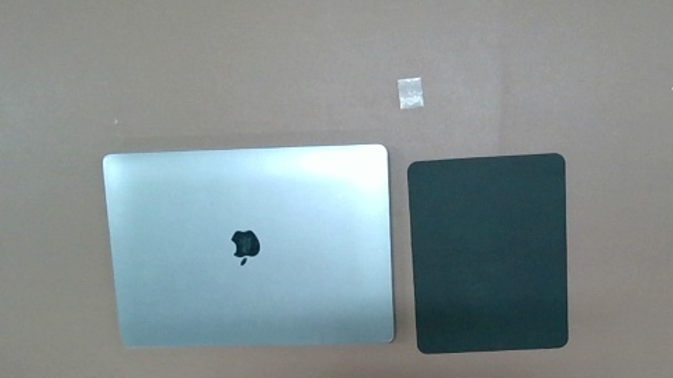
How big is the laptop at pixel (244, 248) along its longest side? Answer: 30.3 cm
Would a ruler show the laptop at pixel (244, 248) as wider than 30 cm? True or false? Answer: false
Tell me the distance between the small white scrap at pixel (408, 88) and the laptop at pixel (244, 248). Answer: 24.0 cm
